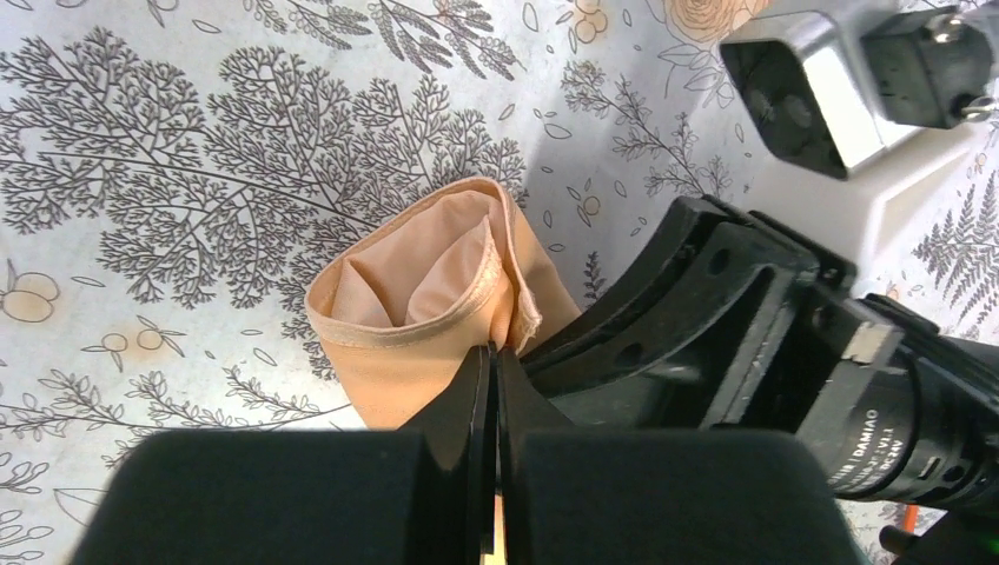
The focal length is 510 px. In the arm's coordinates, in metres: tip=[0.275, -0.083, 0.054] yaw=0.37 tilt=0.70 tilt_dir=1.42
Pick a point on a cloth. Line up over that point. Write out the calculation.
Cloth: at (226, 130)
Where the gripper would land: (450, 308)
Offset right in the image ≈ -0.067 m
Offset up in the image ≈ 0.063 m
Image right, in the arm's axes = (cos(yaw), sin(yaw)) = (cos(0.37), sin(0.37)) = (0.932, 0.362)
Image up, in the arm's axes = (-sin(yaw), cos(yaw)) = (-0.362, 0.932)
Move = offset right × image right + offset up × image up = -0.067 × (0.932, 0.362) + 0.063 × (-0.362, 0.932) = (-0.085, 0.034) m
Target = tip + move = (0.275, -0.083) + (-0.085, 0.034) = (0.190, -0.049) m
Distance to move = √((-0.085)² + 0.034²) = 0.092 m
Lined up before the move (within 0.02 m)? 0.092 ≥ 0.02, so no
